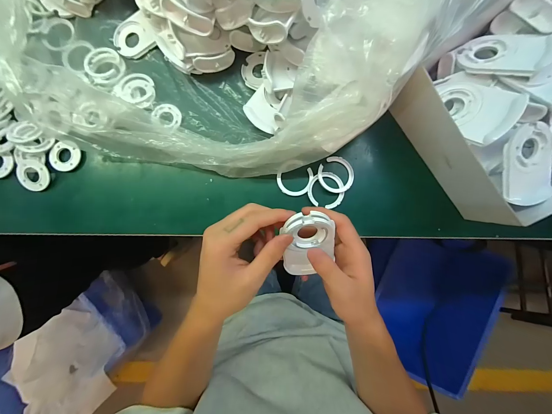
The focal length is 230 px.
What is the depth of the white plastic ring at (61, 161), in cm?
33.3
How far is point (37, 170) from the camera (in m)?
0.32
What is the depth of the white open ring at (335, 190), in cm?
32.3
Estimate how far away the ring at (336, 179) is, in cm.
32.4
